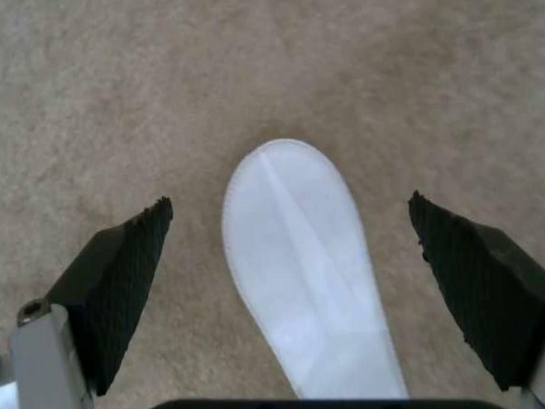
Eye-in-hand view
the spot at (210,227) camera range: 0.258 m
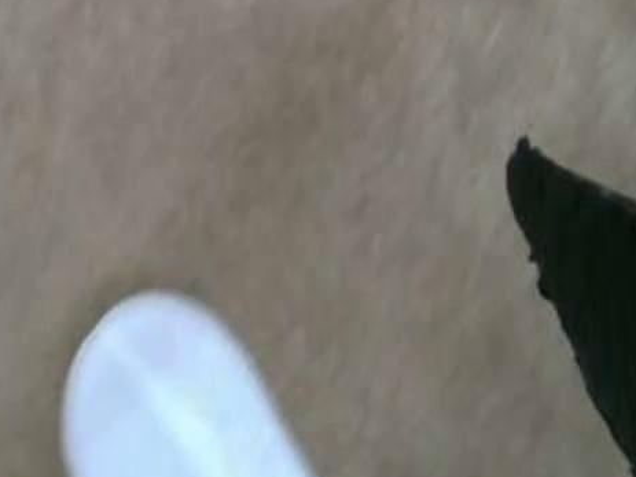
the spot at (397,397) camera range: 0.453 m
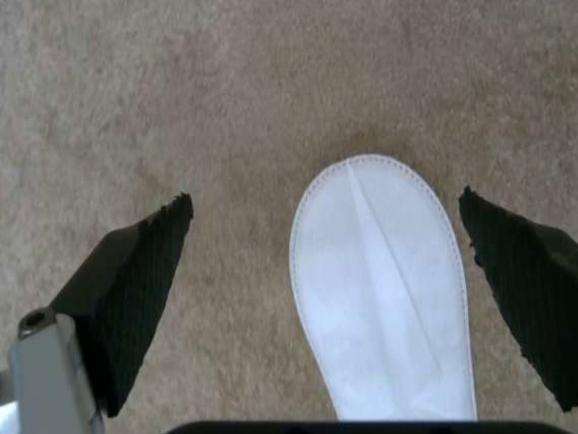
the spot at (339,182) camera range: 0.215 m
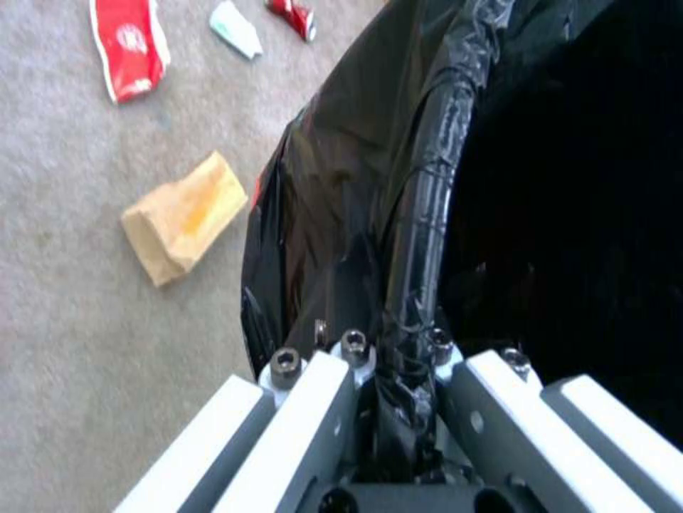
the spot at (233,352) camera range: 0.500 m
